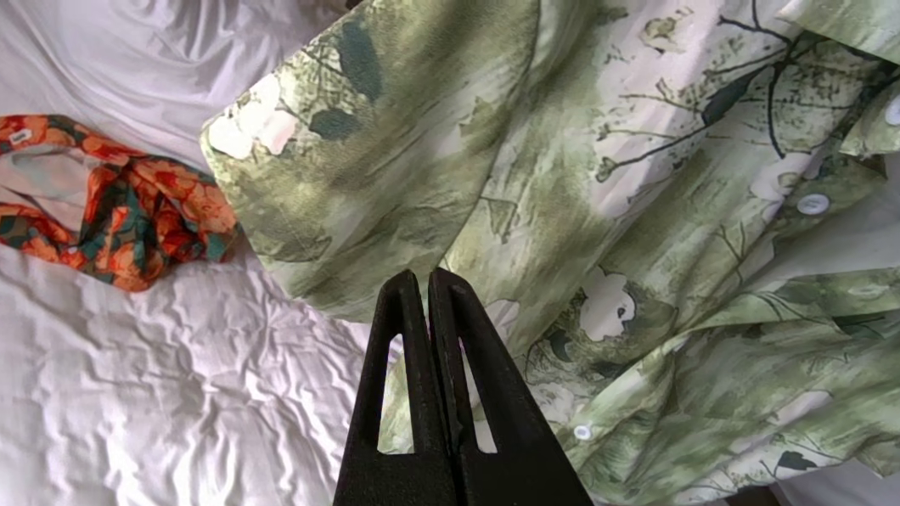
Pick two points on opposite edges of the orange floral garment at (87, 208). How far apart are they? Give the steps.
Actual size ≈ 20.8 cm
Edges: (67, 264), (113, 140)
Size in pixels = sqrt((113 - 67)^2 + (264 - 140)^2) = 132 px
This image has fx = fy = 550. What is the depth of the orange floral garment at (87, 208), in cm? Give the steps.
Distance = focal length * actual size / size in pixels = 550 * 20.8 / 132 = 86.7 cm
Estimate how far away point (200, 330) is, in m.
0.798
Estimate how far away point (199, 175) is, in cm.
88.5
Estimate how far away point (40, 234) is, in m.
0.802
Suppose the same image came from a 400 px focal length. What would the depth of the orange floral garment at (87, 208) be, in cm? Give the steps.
Distance = focal length * actual size / size in pixels = 400 * 20.8 / 132 = 63.0 cm
